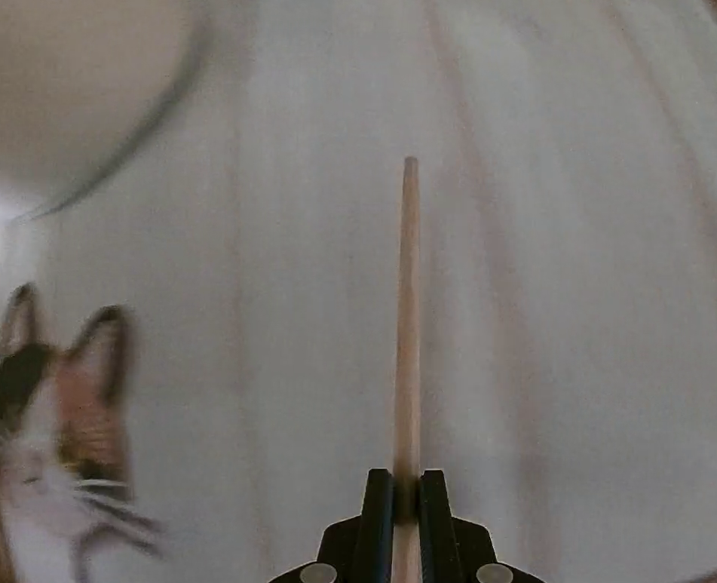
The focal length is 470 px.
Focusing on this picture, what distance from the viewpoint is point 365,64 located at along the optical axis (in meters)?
0.15

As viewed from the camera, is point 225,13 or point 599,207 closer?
point 599,207

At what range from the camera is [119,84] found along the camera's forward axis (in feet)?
0.58

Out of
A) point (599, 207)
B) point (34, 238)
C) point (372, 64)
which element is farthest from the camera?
point (34, 238)

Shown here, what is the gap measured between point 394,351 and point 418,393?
1.4 centimetres

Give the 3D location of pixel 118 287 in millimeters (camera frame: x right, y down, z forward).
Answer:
(-89, -4, 156)

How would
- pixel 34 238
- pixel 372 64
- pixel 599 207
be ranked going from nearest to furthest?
pixel 599 207, pixel 372 64, pixel 34 238

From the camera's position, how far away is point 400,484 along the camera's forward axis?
0.367 ft

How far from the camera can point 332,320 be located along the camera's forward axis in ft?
0.44

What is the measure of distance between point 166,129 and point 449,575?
179 mm

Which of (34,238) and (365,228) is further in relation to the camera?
(34,238)

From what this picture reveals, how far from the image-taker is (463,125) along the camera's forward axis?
141 millimetres

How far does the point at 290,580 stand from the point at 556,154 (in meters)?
0.14

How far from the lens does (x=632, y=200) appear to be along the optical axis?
4.87 inches

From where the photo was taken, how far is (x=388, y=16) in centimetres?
15.9

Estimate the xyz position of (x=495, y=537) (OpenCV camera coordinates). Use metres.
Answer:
(0.037, 0.066, 0.110)

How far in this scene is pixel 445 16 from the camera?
154 millimetres

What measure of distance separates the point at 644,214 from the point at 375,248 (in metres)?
0.08

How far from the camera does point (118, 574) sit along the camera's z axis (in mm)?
131

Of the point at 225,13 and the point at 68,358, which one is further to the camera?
the point at 225,13

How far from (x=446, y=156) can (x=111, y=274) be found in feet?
0.41

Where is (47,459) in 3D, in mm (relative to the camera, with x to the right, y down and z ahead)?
(-129, 61, 148)

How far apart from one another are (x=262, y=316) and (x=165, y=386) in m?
0.04
